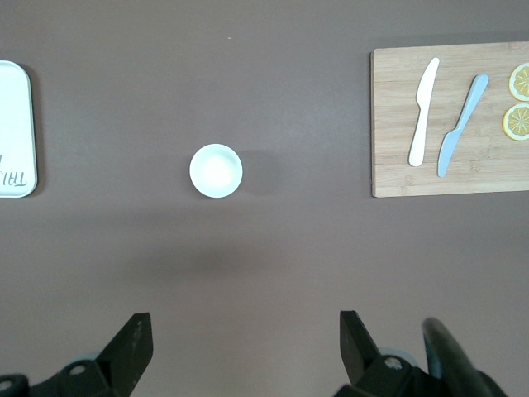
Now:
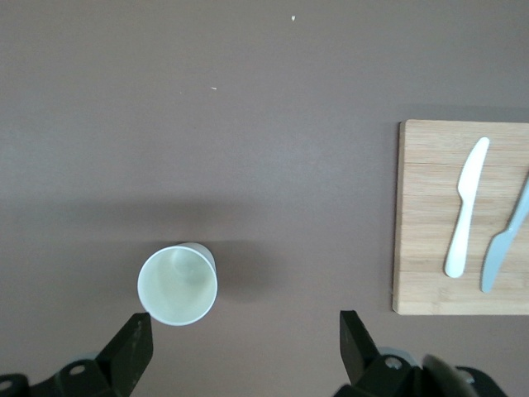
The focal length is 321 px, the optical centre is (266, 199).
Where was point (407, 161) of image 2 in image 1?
[377, 81]
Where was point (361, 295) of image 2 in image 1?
[348, 186]
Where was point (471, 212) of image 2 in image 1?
[427, 117]
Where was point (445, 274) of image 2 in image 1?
[410, 164]
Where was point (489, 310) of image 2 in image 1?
[445, 191]
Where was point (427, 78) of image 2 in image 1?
[390, 16]
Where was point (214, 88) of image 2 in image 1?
[230, 38]
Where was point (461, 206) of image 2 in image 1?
[419, 112]
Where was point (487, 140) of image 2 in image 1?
[437, 59]
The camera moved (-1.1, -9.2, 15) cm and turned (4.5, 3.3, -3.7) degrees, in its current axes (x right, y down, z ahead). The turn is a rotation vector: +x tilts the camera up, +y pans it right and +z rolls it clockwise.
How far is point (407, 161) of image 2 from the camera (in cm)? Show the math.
In image 1: (377, 81)
Lens distortion: small
With the camera's turn undone = (377, 81) rotated by (-4.5, -3.3, 3.7) degrees = (361, 117)
Disparity in x = 361 − 407 = -46 px
Pixels from centre = 361 − 266 = 95 px
Depth = (focal length × move right − pixels from centre × move ahead) / disparity = (321 × (-1.1) − 95 × 15) / (-46) = (-353.1 − 1425) / (-46) = -1778.1 / (-46) = 38.7 cm
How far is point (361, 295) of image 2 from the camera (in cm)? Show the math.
In image 1: (348, 186)
Lens distortion: small
With the camera's turn undone = (348, 186) rotated by (-4.5, -3.3, 3.7) degrees = (328, 216)
Disparity in y = 216 − 295 = -79 px
Pixels from centre = 216 − 199 = 17 px
Depth = (focal length × move down − pixels from centre × move ahead) / disparity = (321 × (-9.2) − 17 × 15) / (-79) = (-2953.2 − 255) / (-79) = -3208.2 / (-79) = 40.6 cm
